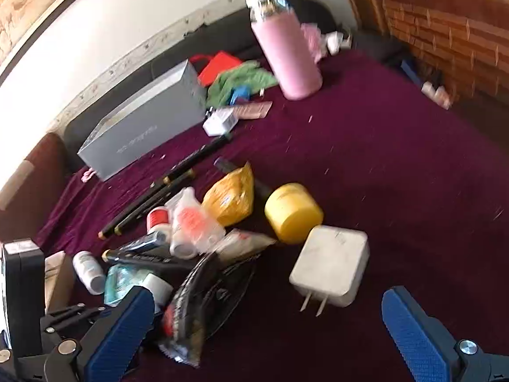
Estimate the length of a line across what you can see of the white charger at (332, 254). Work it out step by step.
Physical size ≈ 5.5 cm
Edge pixels: (317, 300), (342, 228)
Size in pixels = √((342 − 317)² + (300 − 228)²) = 76 px
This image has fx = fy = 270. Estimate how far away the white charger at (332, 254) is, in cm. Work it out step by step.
Distance = focal length × physical size ÷ size in pixels = 270 × 5.5 ÷ 76 = 19.5 cm
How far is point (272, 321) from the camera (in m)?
0.193
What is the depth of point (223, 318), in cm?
20.3
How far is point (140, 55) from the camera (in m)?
1.354
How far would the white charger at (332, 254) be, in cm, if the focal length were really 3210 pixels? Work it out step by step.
Distance = focal length × physical size ÷ size in pixels = 3210 × 5.5 ÷ 76 = 232.3 cm
